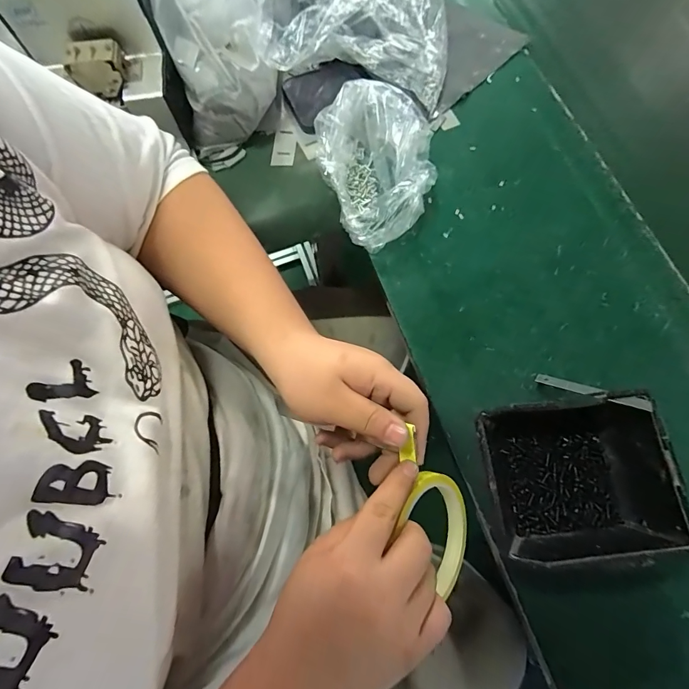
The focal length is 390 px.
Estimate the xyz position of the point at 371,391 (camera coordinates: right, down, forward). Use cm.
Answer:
(1.9, 3.3, 27.2)

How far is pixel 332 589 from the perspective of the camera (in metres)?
0.230

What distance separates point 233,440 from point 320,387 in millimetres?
108

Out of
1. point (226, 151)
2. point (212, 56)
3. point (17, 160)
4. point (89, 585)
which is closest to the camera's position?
point (89, 585)

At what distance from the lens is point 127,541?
19.5 centimetres

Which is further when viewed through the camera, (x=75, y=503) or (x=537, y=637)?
(x=537, y=637)

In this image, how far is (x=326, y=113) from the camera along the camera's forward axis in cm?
42.5

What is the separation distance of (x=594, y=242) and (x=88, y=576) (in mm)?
499

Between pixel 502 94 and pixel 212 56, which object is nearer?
pixel 212 56

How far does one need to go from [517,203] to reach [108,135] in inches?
15.35

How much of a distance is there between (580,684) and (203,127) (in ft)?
1.995

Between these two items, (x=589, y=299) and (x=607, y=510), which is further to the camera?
(x=589, y=299)

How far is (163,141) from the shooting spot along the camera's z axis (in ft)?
1.100

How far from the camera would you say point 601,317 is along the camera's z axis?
393 mm

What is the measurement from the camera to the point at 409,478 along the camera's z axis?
0.859ft

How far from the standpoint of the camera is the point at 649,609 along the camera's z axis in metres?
0.323

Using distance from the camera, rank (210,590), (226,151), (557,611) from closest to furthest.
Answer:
1. (210,590)
2. (557,611)
3. (226,151)

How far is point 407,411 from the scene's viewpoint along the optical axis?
27.3 centimetres

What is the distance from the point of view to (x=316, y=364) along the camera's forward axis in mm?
274

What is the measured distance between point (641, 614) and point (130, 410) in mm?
423

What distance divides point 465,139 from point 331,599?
18.72 inches

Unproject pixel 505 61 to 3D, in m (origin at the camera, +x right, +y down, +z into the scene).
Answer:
(0.200, -0.353, 0.498)

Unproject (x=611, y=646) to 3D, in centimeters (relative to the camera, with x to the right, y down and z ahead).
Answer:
(21.2, 24.1, 31.1)
